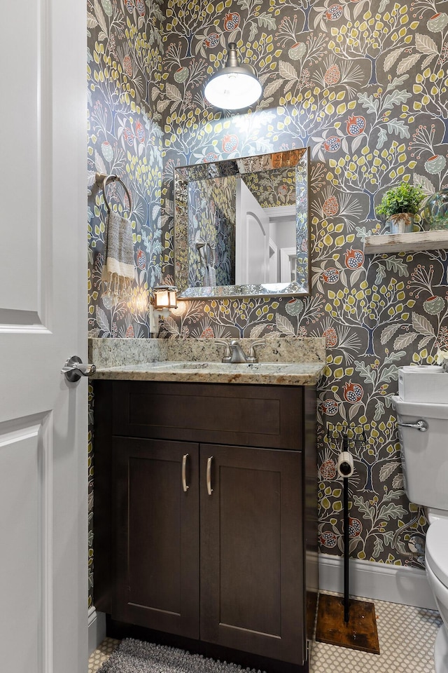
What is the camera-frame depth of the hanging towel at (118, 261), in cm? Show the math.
Edges: (120, 215), (114, 302)
Actual size across the line of sight ≈ 33.5 cm
Size in the image = √((120 - 114)² + (302 - 215)²) = 87 px
Focal length ≈ 400 px
Depth = focal length × actual size / size in the image = 400 × 33.5 / 87 = 154.0 cm
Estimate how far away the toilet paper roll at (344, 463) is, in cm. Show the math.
Edges: (344, 451), (345, 478)
Actual size across the line of sight ≈ 10.3 cm
Size in the image = √((345 - 344)² + (478 - 451)²) = 27 px
Depth = focal length × actual size / size in the image = 400 × 10.3 / 27 = 152.6 cm
